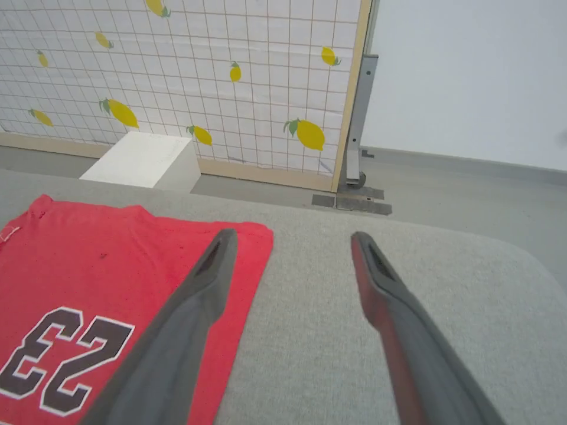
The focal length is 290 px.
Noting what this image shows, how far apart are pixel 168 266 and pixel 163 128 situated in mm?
714

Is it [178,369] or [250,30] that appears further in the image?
[250,30]

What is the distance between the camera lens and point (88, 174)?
78.4 centimetres

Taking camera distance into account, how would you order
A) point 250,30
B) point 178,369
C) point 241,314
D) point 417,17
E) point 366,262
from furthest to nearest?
1. point 417,17
2. point 250,30
3. point 241,314
4. point 366,262
5. point 178,369

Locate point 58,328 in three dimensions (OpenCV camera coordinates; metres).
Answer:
(-0.210, 0.108, 0.263)

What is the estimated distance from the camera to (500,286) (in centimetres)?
32.4

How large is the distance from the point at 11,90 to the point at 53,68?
0.238m

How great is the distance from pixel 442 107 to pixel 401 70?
0.178 metres

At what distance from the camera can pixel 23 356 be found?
24.4 cm

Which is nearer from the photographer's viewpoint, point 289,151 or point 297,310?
point 297,310

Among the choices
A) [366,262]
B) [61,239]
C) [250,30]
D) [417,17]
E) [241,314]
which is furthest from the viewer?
[417,17]

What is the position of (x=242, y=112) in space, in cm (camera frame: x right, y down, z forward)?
(-11.4, -28.0, 80.8)

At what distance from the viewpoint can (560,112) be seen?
80.9cm

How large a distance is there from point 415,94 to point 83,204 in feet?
2.911

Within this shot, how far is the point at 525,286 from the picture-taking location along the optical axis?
329 mm

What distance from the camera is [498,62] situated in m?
0.756

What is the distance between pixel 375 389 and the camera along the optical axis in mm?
239

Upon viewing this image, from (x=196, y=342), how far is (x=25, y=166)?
4.428 feet

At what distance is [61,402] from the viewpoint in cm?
22.2

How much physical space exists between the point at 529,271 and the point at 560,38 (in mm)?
730

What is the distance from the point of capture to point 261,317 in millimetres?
278

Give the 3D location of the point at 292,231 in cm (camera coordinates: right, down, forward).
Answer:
(1.1, 2.3, 36.4)

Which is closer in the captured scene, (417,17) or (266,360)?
(266,360)
